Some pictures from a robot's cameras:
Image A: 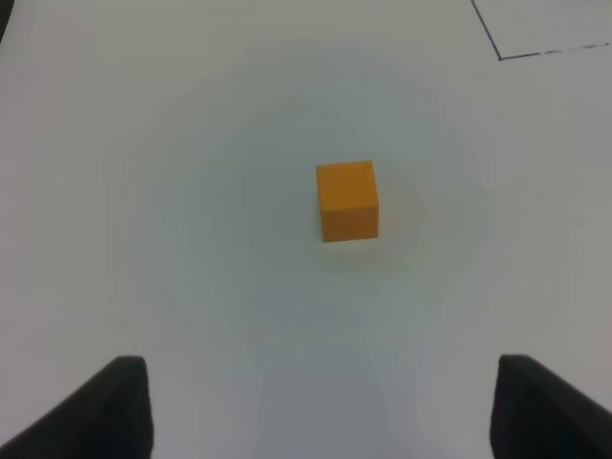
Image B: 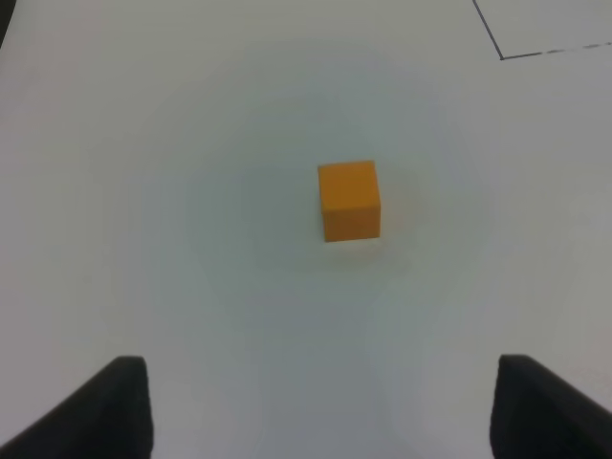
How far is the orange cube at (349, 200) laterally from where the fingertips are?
Laterally, the orange cube at (349, 200) lies away from the gripper tips by 23 millimeters right.

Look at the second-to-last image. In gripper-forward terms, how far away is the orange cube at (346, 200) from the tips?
Measured along the approach axis, the fingertips are short of the orange cube at (346, 200) by 258 millimeters.

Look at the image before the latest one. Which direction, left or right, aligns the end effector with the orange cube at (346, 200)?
With the gripper as reference, the orange cube at (346, 200) sits to the right.

